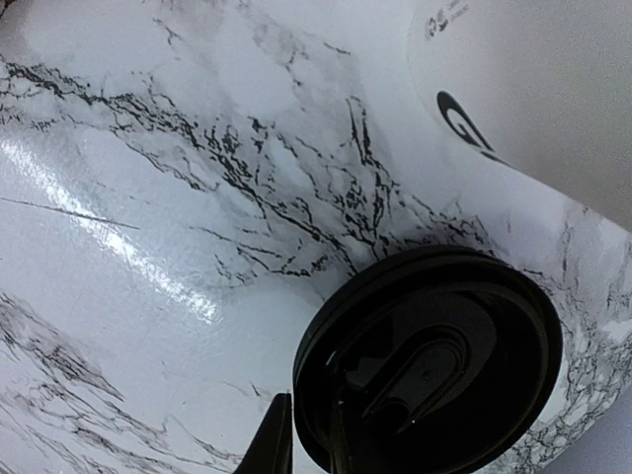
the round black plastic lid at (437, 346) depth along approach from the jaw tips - 2.0 cm
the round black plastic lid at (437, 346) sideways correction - Right by 4.5 cm
